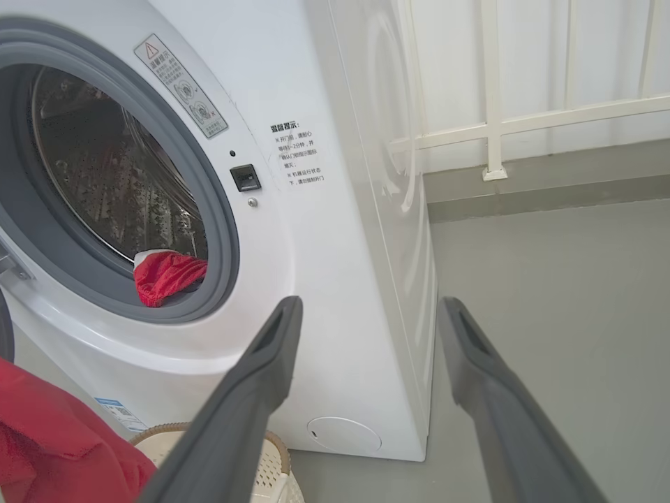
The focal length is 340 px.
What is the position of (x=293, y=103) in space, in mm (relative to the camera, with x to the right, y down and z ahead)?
(-27, -97, 226)

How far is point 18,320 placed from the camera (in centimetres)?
50.8

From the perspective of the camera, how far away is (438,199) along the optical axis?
0.989 m

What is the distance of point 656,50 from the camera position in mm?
747

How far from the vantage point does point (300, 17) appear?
19.8 centimetres

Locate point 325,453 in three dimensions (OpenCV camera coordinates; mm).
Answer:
(-13, 293, 500)

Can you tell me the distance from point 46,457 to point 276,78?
12.18 inches

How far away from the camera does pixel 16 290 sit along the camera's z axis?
0.471 metres

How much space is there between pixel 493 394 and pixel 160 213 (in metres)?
0.696

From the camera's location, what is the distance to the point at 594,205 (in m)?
0.893

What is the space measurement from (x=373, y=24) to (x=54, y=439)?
0.435 meters

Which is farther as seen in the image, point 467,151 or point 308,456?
point 467,151

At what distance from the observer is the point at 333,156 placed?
23.8 cm

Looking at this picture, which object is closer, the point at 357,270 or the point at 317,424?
the point at 357,270

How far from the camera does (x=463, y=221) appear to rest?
101.3 centimetres

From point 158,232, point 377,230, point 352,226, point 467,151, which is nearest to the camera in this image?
point 352,226

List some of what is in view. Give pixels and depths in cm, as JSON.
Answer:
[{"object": "white railing", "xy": [541, 118], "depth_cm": 89.1}]

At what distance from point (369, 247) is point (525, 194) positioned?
832 mm
